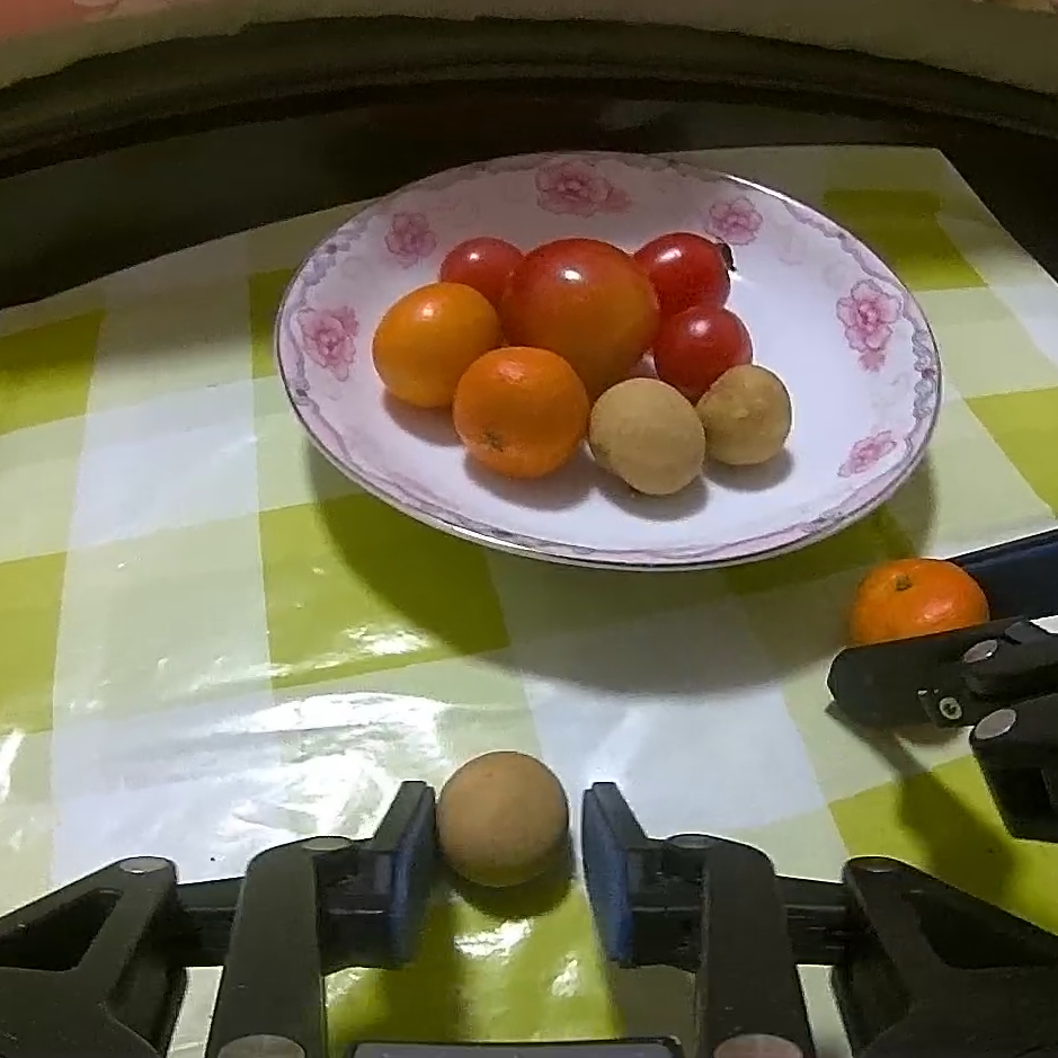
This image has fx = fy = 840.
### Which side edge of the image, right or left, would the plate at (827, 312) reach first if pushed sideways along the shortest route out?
right

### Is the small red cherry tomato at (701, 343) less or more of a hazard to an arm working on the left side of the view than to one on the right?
less

